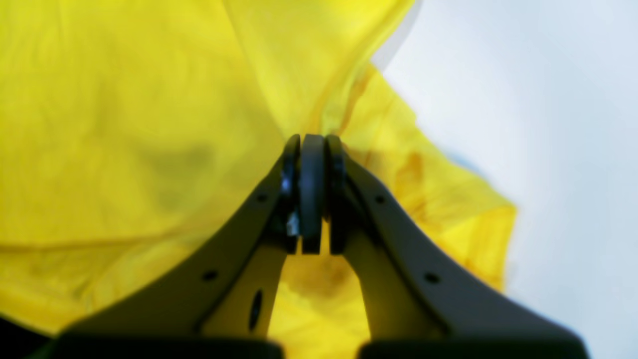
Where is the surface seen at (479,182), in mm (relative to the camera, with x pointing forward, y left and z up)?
(148, -87, -1)

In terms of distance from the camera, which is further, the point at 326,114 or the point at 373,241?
the point at 326,114

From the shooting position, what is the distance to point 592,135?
13.3 cm

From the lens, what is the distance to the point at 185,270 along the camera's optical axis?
2.32 inches

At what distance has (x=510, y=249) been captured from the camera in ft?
0.508

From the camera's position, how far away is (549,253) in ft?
0.499

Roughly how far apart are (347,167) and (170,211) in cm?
12.7

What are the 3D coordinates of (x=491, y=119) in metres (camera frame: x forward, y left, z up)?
(0.139, -0.088, 0.031)

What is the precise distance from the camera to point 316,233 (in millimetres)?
93

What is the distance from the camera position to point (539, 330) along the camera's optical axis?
0.150 ft

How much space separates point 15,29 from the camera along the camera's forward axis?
162 millimetres

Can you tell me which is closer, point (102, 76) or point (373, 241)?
point (373, 241)

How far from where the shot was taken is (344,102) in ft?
0.443

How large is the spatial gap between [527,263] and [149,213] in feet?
0.746

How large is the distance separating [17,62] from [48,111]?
3.4 centimetres

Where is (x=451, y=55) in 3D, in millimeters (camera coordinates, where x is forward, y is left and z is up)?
(135, -65, 62)

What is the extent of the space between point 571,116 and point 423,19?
3.43 inches

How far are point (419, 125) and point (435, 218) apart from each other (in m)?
0.050

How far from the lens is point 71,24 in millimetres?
159

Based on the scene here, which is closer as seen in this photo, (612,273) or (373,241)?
(373,241)

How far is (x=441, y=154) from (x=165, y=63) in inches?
6.47
